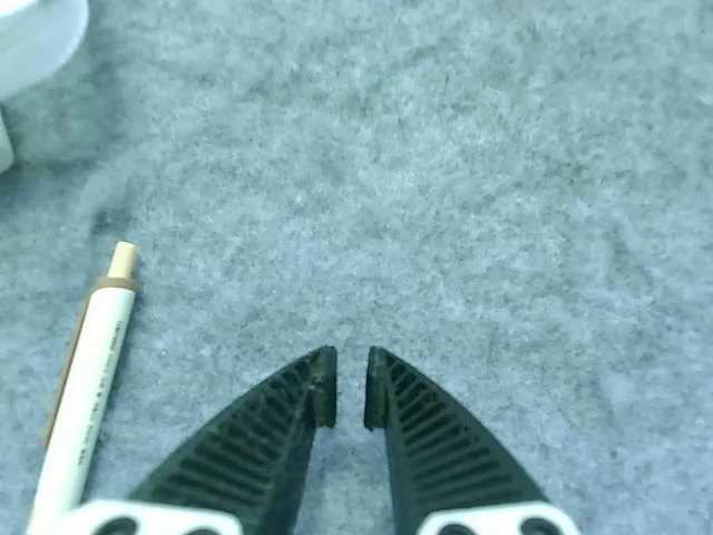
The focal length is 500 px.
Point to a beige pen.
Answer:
(84, 390)

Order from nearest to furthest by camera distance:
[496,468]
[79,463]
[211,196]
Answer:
1. [496,468]
2. [79,463]
3. [211,196]

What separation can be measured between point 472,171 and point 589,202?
1.41 inches

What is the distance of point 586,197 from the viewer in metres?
0.151

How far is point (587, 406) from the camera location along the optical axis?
13.8 cm

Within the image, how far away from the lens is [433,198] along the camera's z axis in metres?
0.152

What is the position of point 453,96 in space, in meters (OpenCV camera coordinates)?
(0.027, -0.054, 0.159)

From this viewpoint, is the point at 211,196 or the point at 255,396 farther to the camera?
the point at 211,196

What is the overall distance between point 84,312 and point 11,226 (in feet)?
0.133

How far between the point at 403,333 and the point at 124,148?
0.342 ft

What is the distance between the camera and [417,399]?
10.9 centimetres

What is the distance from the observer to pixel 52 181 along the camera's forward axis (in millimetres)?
157

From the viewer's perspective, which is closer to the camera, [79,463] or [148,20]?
[79,463]

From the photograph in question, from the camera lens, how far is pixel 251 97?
0.528 feet

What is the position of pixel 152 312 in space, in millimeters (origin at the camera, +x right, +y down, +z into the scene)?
(-63, 13, 147)

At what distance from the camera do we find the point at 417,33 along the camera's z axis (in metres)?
0.164

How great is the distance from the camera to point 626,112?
0.514ft

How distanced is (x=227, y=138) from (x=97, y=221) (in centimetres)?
4.7
